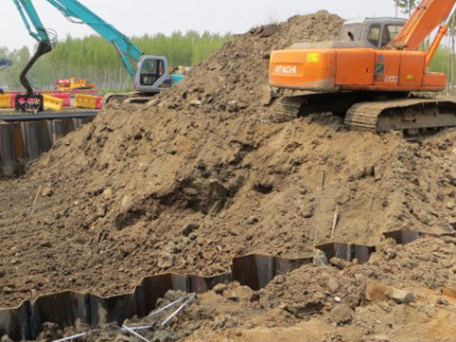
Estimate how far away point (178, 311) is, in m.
4.375
